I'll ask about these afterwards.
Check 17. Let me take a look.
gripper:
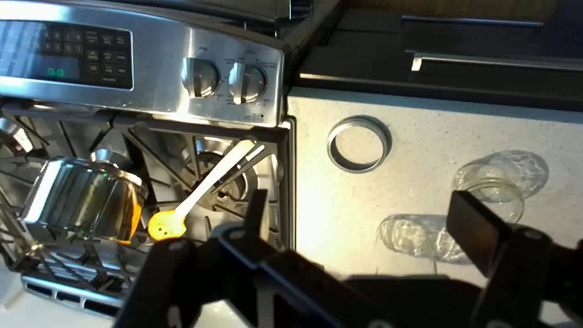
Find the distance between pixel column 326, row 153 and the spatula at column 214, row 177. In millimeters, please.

approximately 178 mm

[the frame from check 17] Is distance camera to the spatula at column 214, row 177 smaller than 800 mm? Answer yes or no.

yes

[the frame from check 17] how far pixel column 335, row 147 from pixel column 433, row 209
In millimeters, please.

approximately 185 mm

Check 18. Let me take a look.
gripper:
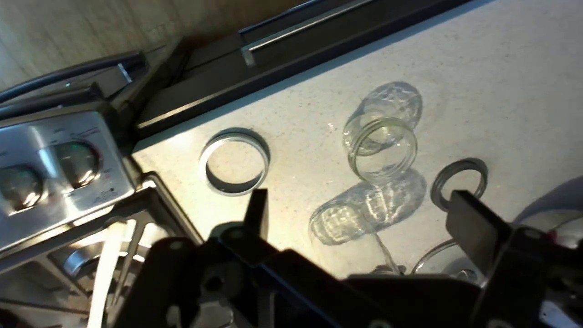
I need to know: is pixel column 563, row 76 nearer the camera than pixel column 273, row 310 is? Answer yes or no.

no

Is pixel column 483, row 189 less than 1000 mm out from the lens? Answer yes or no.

yes

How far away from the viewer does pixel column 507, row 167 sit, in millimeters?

approximately 533 mm

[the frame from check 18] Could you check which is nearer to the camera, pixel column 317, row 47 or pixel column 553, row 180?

pixel column 317, row 47

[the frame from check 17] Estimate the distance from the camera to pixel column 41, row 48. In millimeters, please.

approximately 490 mm

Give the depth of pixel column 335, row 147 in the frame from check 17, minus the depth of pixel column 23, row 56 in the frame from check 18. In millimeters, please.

-595 mm

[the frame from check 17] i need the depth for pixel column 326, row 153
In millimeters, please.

approximately 502 mm

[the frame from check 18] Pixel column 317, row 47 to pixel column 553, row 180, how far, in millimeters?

approximately 468 mm

